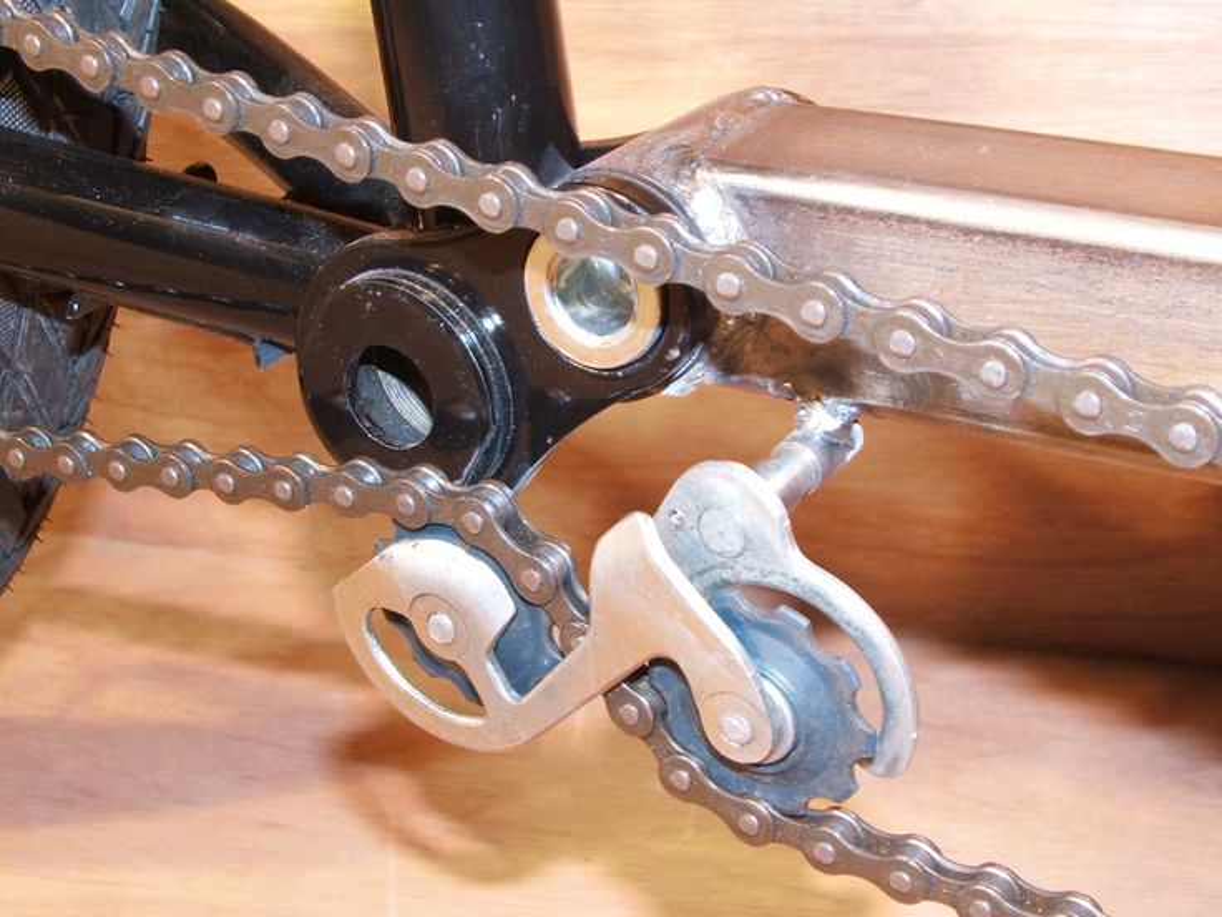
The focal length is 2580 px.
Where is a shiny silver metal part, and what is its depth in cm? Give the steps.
Location: (588, 666)
Edge pixels: (336, 607), (784, 703)
Apparent size = √((784 - 336)² + (703 - 607)²) = 458 px
Physical size ≈ 7.3 cm
Depth = focal length · physical size / apparent size = 2580 · 7.3 / 458 = 41.1 cm
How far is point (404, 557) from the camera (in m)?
0.423
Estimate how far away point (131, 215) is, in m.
0.468
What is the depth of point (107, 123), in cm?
52.5
